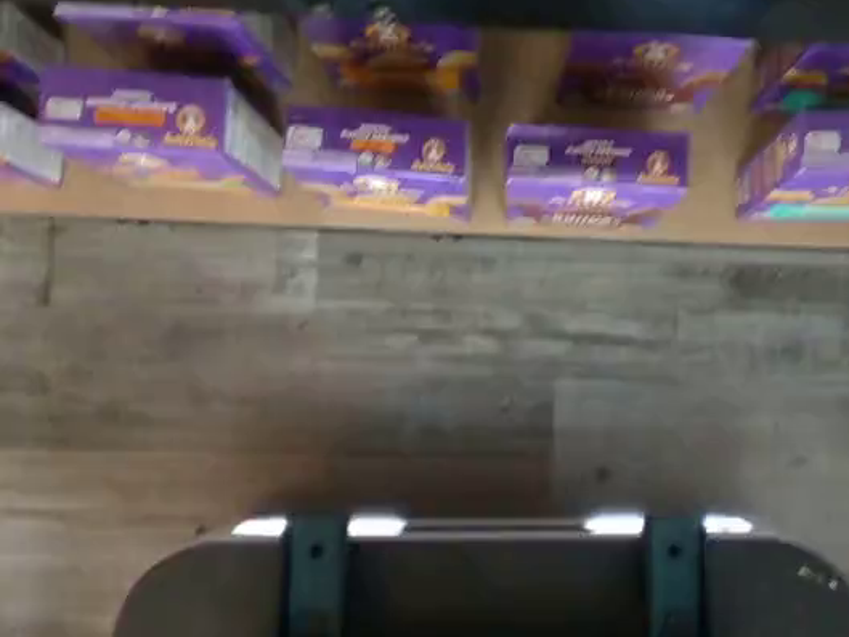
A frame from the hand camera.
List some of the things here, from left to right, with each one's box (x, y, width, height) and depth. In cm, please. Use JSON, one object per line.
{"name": "purple snack box", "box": [0, 3, 64, 85], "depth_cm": 84.3}
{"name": "purple snack box", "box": [40, 67, 241, 126], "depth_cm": 72.3}
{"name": "purple snack box", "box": [55, 3, 242, 87], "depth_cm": 81.0}
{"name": "purple snack box", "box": [284, 108, 185, 112], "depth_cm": 72.6}
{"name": "purple snack box", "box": [302, 8, 176, 90], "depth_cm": 81.6}
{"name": "purple snack box", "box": [506, 125, 183, 103], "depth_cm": 73.2}
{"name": "purple snack box", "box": [559, 32, 194, 79], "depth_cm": 82.7}

